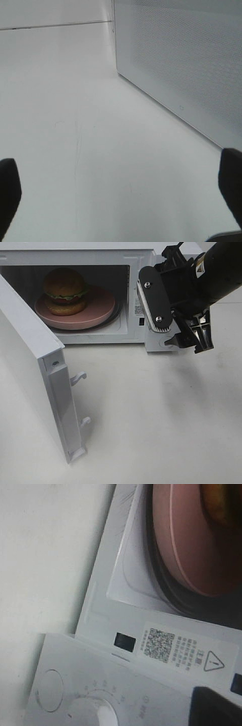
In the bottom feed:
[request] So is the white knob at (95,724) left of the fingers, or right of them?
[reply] right
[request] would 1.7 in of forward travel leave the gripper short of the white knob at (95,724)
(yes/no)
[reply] yes
